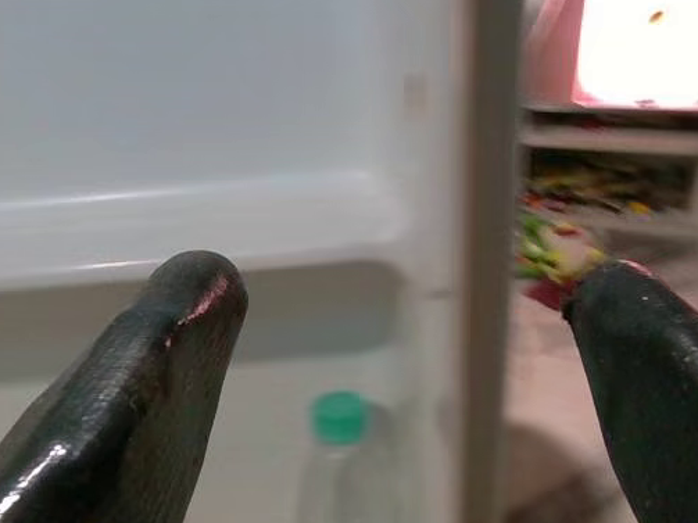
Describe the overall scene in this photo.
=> Two dark, worn gripper fingers reach in from the lower corners in front of a smooth, pale molded surface with a clear object in its lower part. To the right, past a vertical edge, there are blurry shelves holding colorful items and a bright area at the top. Much of the background is out of focus.
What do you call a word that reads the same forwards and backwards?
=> A palindrome
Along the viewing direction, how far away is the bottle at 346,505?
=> 0.306 m.
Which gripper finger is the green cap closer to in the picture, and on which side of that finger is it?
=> The green cap is closer to the left gripper finger, just to the right of it.
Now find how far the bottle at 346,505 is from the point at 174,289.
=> 0.260 m.
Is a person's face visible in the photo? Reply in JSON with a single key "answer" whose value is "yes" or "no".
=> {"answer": "no"}
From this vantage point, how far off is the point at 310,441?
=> 0.289 m.
